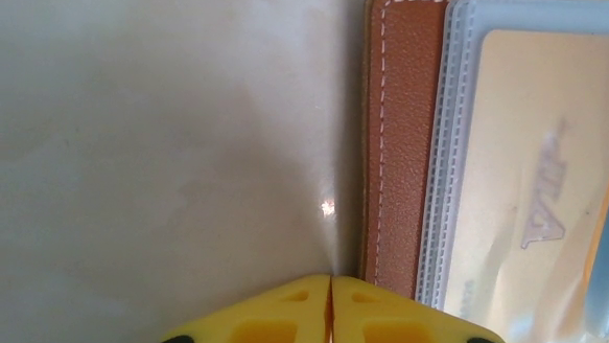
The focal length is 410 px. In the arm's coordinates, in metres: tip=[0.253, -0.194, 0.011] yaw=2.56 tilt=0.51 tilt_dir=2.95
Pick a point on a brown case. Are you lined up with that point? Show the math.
Brown case: pixel (404, 13)
Going straight down, the gripper lands at: (330, 294)
Gap right in the image: about 0.009 m
Gap up in the image: about 0.061 m
Image right, in the arm's axes = (cos(yaw), sin(yaw)) = (cos(2.56), sin(2.56)) = (-0.836, 0.549)
Image up, in the arm's axes = (-sin(yaw), cos(yaw)) = (-0.549, -0.836)
Move = gap right * image right + gap up * image up = 0.009 * (-0.836, 0.549) + 0.061 * (-0.549, -0.836) = (-0.041, -0.046) m
Goal = tip + move = (0.253, -0.194) + (-0.041, -0.046) = (0.212, -0.240) m
Distance to move = sqrt((-0.041)^2 + (-0.046)^2) = 0.062 m
Lined up (within 0.02 m)? 0.062 >= 0.02, so no
